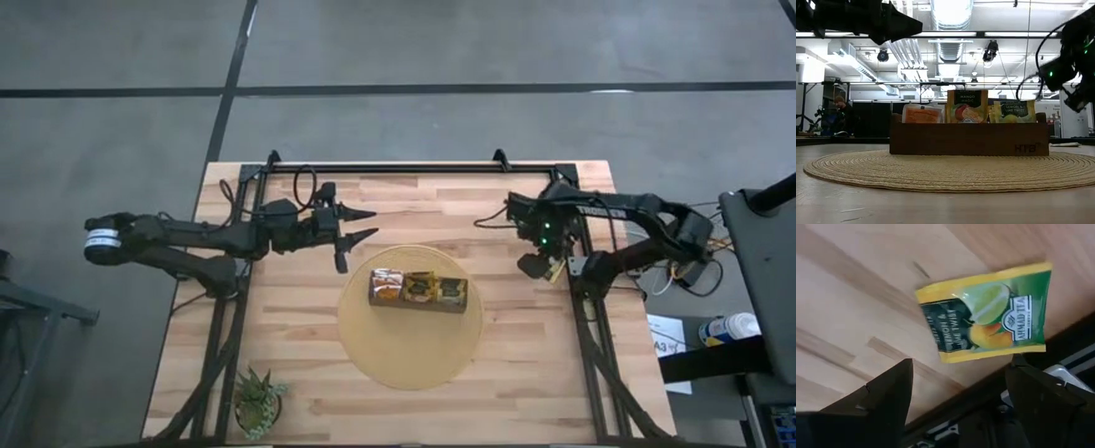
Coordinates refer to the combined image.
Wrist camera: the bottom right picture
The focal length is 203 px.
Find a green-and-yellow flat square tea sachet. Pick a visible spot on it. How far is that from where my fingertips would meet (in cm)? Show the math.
Where the fingertips would meet: pixel (963, 369), depth ≈ 10.9 cm
Green-and-yellow flat square tea sachet: pixel (989, 312), depth ≈ 12.8 cm
Ahead = object depth - fingertip depth = 12.8 - 10.9 = 1.9 cm
Right of the fingertips ≈ 1.9 cm
Down from the fingertips ≈ -3.2 cm
Distance = √(ahead² + right² + down²) = √(1.9² + 1.9² + (-3.2)²) = 4.2 cm
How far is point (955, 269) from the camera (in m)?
0.113
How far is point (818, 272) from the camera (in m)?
0.116
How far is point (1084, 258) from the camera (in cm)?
10.7
